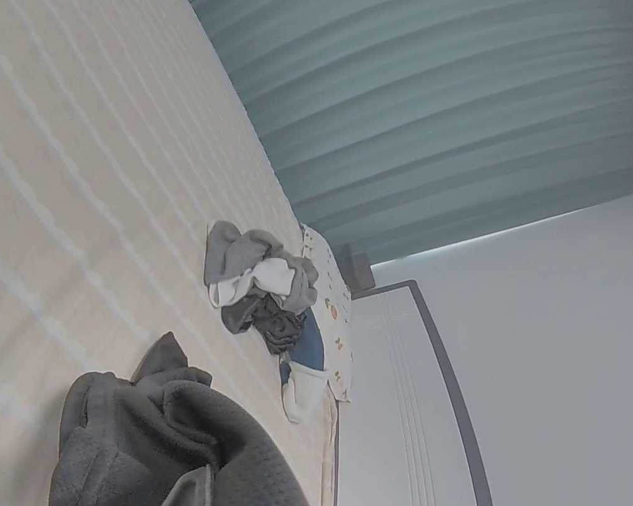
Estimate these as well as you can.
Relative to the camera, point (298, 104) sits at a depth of 162.7 cm.
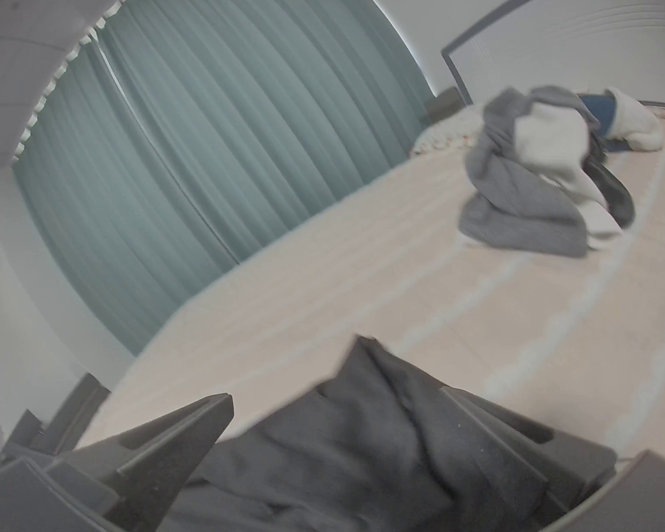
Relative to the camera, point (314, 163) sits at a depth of 131.5 cm.
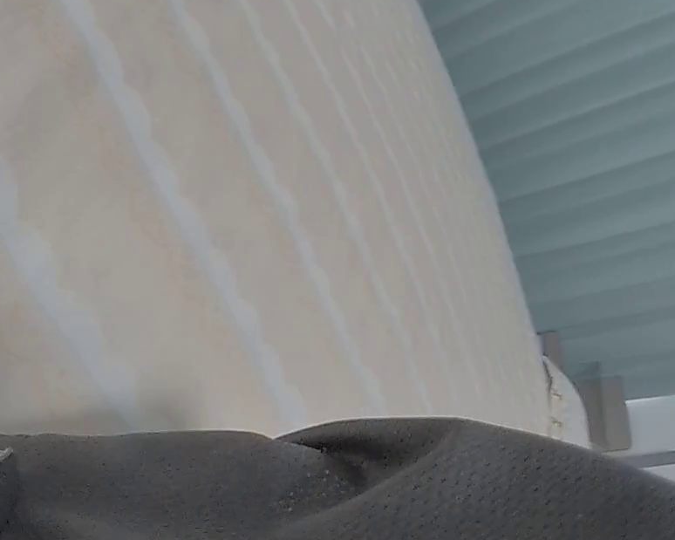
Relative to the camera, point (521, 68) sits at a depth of 126.7 cm.
